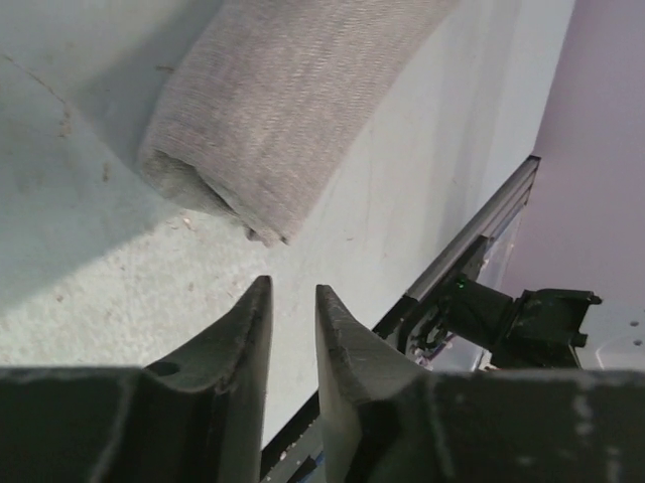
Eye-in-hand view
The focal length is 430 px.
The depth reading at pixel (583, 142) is 623 millimeters.
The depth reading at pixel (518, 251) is 765 millimeters.
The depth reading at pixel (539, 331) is 408 millimeters.
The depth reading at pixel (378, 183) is 278 millimeters.
